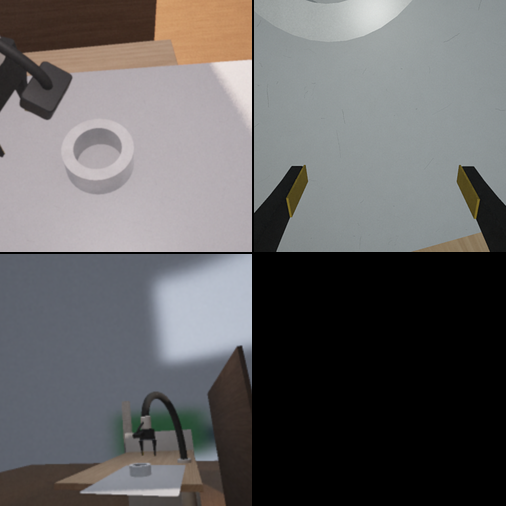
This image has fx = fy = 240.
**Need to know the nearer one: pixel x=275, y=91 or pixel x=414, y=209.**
pixel x=275, y=91

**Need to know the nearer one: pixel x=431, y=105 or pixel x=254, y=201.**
pixel x=431, y=105

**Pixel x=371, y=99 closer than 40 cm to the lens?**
yes

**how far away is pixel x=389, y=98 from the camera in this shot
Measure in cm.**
roughly 19.0 cm

